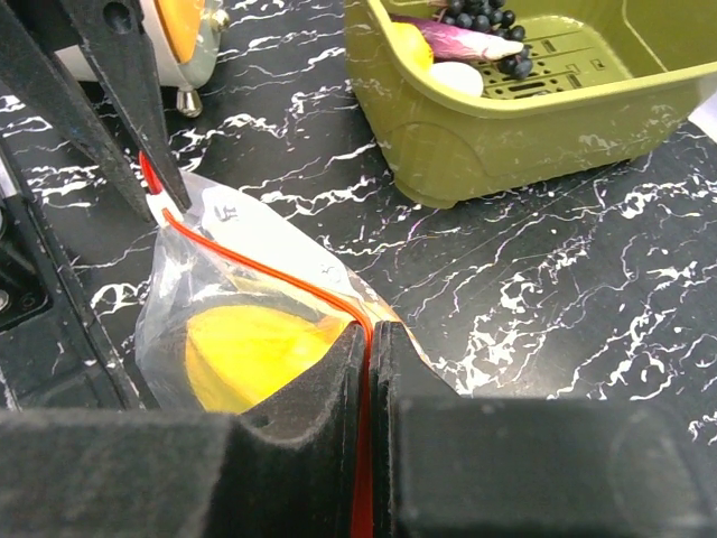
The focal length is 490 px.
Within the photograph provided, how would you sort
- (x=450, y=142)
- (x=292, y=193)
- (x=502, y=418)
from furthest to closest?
(x=292, y=193) > (x=450, y=142) > (x=502, y=418)

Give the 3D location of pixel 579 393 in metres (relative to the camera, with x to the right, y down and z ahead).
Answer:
(0.199, 0.112, 0.420)

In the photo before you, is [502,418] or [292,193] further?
[292,193]

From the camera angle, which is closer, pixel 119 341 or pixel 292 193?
pixel 119 341

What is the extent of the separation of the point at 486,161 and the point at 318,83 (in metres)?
0.250

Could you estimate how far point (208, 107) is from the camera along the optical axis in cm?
53.9

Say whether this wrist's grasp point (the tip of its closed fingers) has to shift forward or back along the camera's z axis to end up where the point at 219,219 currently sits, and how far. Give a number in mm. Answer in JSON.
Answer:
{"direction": "forward", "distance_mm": 73}

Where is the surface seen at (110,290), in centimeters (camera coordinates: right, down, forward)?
(-21.4, 1.9, 43.8)

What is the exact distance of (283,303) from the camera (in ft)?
0.638

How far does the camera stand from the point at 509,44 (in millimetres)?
517

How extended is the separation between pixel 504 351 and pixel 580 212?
0.192 m

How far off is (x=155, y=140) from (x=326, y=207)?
12.03 inches

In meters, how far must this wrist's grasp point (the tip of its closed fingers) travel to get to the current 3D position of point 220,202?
0.114

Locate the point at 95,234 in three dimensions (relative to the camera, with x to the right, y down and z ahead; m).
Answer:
(-0.239, -0.031, 0.462)

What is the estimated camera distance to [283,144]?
52.4 cm

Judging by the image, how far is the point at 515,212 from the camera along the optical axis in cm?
50.5

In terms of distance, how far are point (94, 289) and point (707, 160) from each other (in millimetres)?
686

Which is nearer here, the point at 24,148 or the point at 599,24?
the point at 24,148

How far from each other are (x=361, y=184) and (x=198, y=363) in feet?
1.081

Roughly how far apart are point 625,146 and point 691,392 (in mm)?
252

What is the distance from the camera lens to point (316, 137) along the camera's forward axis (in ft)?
1.742

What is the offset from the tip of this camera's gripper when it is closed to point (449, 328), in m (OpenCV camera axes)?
(0.080, 0.036, 0.292)

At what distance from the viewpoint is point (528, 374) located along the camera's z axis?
425mm

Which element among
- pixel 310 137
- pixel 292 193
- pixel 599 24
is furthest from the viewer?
pixel 599 24

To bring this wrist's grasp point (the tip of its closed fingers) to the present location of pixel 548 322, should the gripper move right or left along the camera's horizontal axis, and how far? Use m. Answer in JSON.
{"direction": "right", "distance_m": 0.177}

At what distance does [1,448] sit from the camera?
34 millimetres

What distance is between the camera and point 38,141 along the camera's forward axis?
50.3 centimetres
